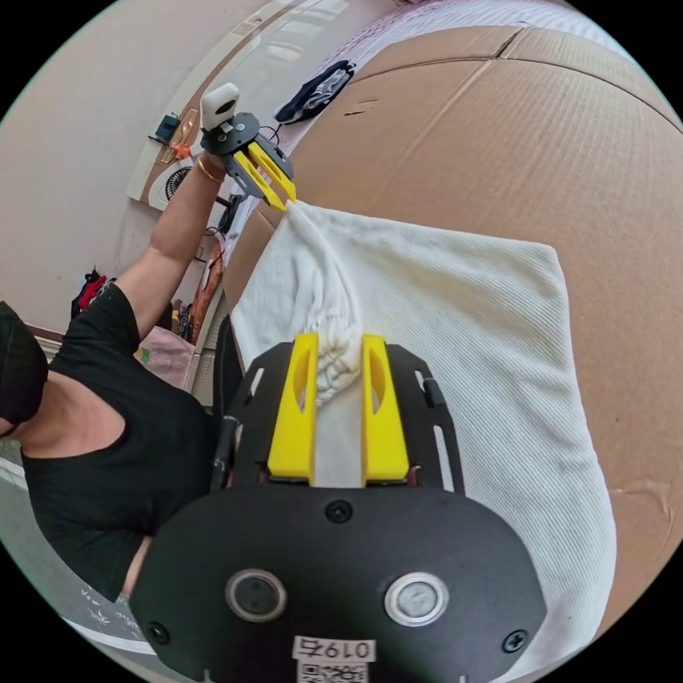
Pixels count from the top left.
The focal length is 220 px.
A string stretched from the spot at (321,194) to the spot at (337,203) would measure 9.6 centimeters.
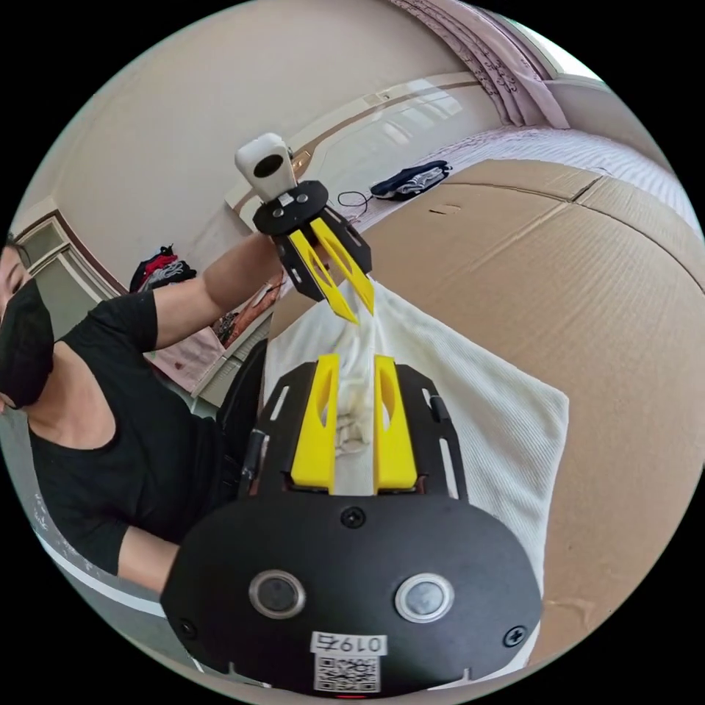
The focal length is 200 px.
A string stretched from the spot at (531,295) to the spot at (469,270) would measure 14.2 centimeters.
